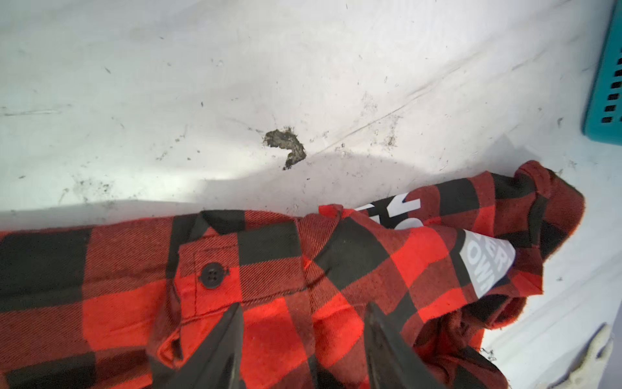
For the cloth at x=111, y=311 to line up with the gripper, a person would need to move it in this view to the right.
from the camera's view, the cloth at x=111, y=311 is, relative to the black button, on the left.
